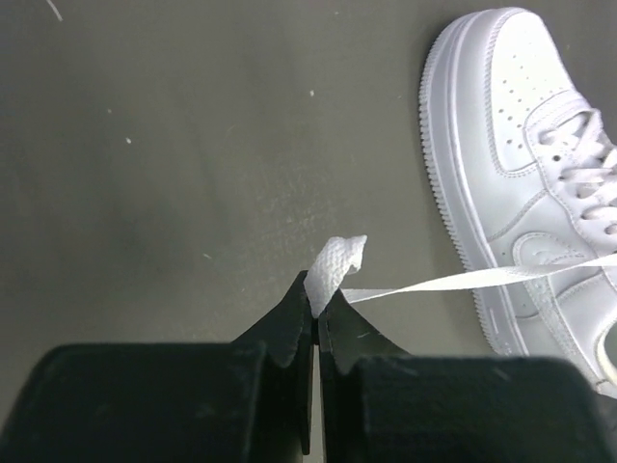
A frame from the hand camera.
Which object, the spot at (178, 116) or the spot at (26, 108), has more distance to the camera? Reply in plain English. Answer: My answer is the spot at (178, 116).
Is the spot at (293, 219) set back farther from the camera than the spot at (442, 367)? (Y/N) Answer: Y
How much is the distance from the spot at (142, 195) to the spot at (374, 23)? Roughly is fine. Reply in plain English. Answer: That's roughly 18 centimetres.
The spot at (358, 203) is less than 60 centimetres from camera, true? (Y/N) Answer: Y
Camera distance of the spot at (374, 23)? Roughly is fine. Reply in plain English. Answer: 24 centimetres.
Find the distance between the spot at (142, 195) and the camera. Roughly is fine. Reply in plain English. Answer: 18 centimetres or so.
